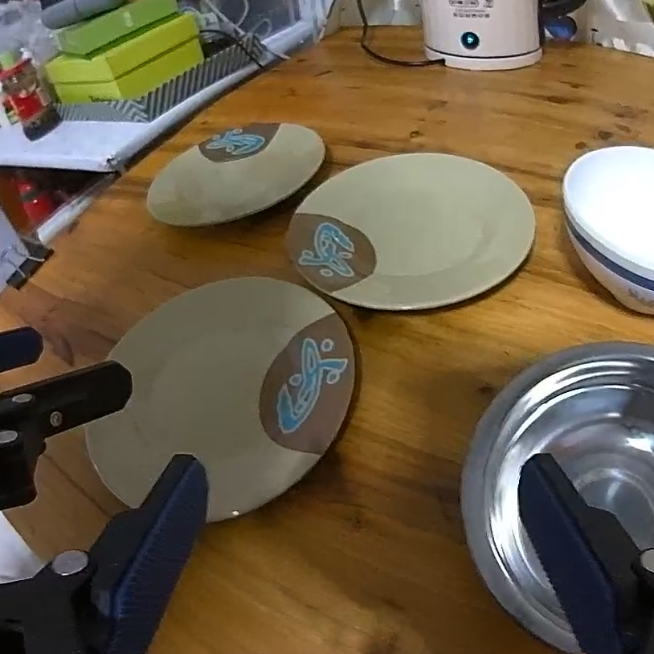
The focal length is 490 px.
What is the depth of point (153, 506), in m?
0.086
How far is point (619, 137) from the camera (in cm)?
36.4
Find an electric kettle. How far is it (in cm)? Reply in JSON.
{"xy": [482, 2], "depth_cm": 42.9}
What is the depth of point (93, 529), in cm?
21.0
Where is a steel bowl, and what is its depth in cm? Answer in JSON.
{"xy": [647, 434], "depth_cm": 18.5}
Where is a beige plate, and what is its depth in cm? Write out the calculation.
Pixel: (415, 230)
Edge pixels: (288, 231), (534, 231)
Size in the image = 534 - 288 = 246 px
Actual size ≈ 15.0 cm
Distance = focal length * actual size / size in the image = 490 * 15.0 / 246 = 29.9 cm
